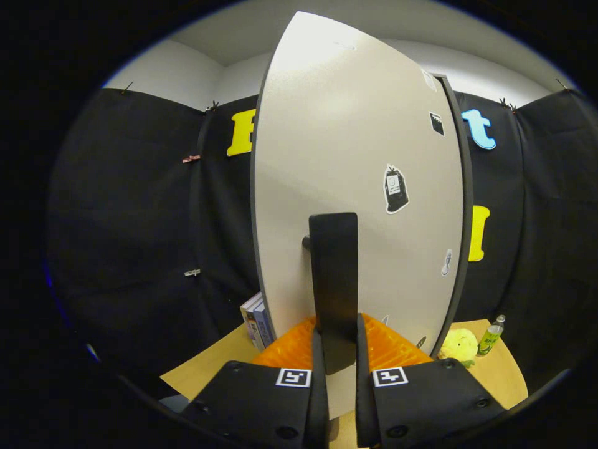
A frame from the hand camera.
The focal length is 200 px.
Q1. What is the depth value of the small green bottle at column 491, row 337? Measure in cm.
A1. 31.1 cm

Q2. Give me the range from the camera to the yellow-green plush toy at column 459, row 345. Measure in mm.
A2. 374 mm

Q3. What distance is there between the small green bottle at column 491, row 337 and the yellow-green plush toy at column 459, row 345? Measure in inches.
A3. 4.6 in

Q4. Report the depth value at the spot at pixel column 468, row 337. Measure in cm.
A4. 38.9 cm

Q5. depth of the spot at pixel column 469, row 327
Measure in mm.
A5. 514 mm

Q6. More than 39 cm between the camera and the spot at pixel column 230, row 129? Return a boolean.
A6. true

